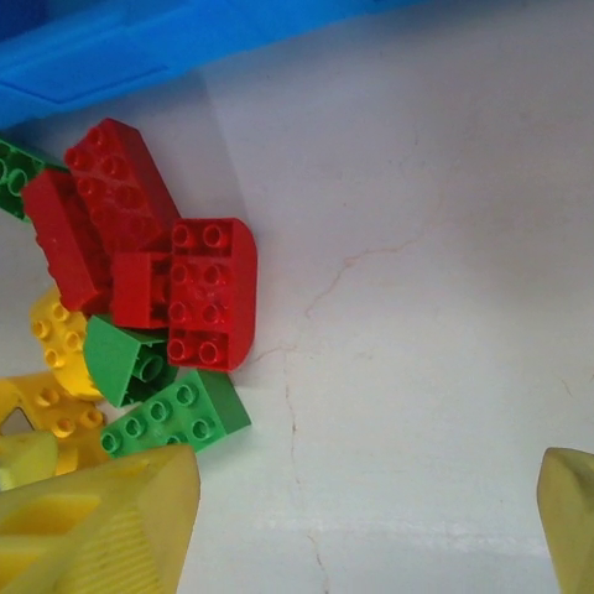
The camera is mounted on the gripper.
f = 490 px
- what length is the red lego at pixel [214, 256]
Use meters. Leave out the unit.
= 0.061
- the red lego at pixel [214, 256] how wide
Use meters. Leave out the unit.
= 0.035
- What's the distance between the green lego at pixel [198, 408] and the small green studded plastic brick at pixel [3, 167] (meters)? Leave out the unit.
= 0.166
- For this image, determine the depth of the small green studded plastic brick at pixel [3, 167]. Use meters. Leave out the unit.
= 0.245
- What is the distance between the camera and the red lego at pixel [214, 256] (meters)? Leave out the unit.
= 0.201
